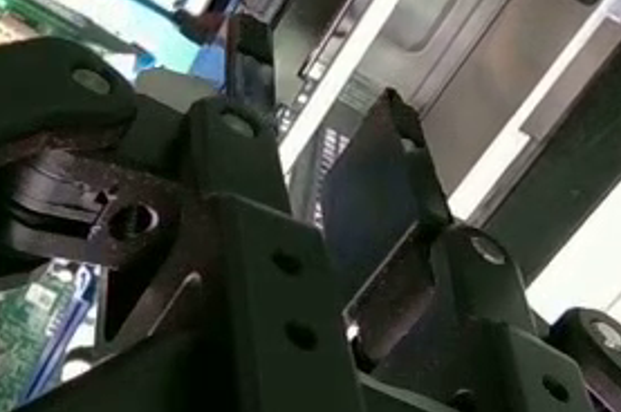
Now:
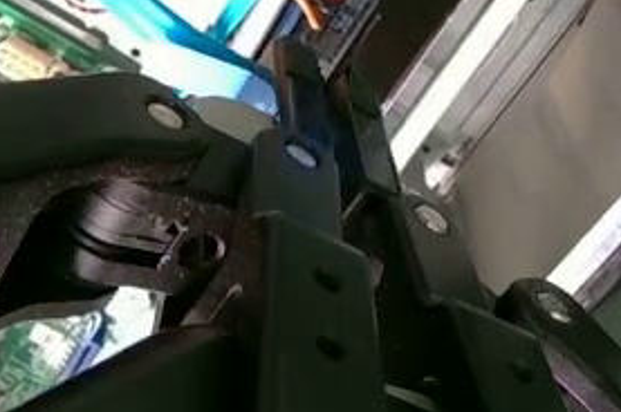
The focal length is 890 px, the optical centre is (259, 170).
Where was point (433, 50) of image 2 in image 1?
[351, 4]
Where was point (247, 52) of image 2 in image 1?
[198, 12]
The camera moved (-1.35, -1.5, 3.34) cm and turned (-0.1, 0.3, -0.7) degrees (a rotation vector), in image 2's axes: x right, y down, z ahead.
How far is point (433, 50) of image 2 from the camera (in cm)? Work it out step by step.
Same point in image 1: (351, 4)
Lens distortion: small
Corrected for the turn = (351, 4) rotated by (0.1, -0.3, 0.7) degrees = (348, 4)
Disparity in x = 348 - 433 = -85 px
Pixels from centre = 348 - 259 = 89 px
Depth = (focal length × move right - pixels from centre × move ahead) / disparity = (890 × (-1.35) - 89 × 3.34) / (-85) = (-1201.5 - 297.26) / (-85) = -1498.76 / (-85) = 17.6 cm
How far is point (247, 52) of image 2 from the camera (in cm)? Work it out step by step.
Same point in image 1: (198, 12)
Lens distortion: small
Corrected for the turn = (198, 12) rotated by (0.1, -0.3, 0.7) degrees = (195, 10)
Disparity in x = 195 - 247 = -52 px
Pixels from centre = 195 - 259 = -64 px
Depth = (focal length × move right - pixels from centre × move ahead) / disparity = (890 × (-1.35) - (-64) × 3.34) / (-52) = (-1201.5 - (-213.76)) / (-52) = -987.74 / (-52) = 19.0 cm
